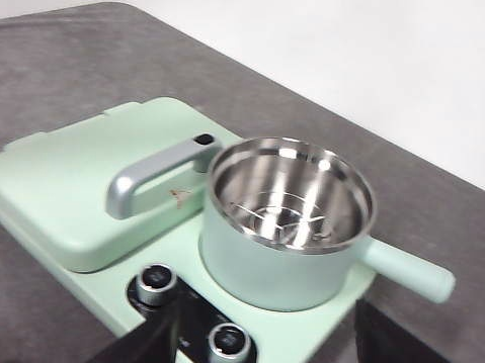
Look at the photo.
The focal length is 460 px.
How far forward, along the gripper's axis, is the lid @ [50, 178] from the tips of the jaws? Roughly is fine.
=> About 32 centimetres.
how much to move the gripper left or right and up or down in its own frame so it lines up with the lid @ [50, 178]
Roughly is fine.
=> 21 centimetres to the left, 6 centimetres down.
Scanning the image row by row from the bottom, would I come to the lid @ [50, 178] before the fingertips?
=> No.
